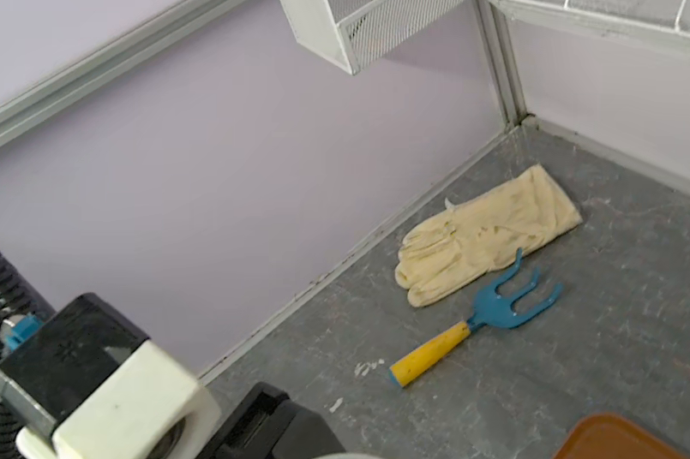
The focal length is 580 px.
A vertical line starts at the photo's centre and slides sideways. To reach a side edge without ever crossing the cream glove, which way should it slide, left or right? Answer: Left
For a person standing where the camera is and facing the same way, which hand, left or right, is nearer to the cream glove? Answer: Right
